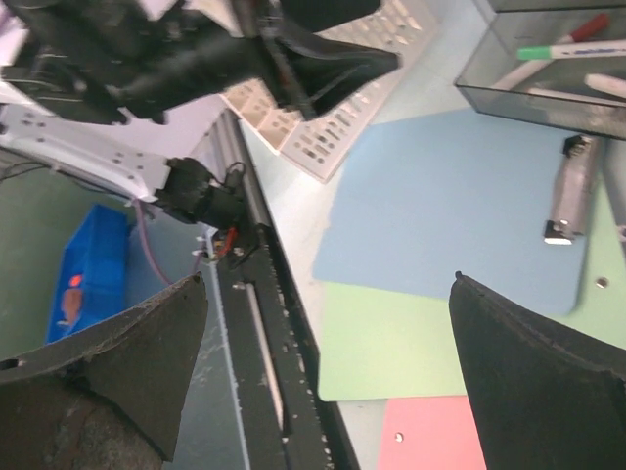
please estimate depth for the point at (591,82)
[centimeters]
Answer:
35.2 cm
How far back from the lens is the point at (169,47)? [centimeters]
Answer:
28.7 cm
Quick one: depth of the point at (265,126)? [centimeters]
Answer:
58.8 cm
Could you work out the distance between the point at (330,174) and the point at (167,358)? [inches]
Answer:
19.4 in
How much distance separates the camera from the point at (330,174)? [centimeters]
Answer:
58.7 cm
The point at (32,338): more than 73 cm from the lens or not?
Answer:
Yes
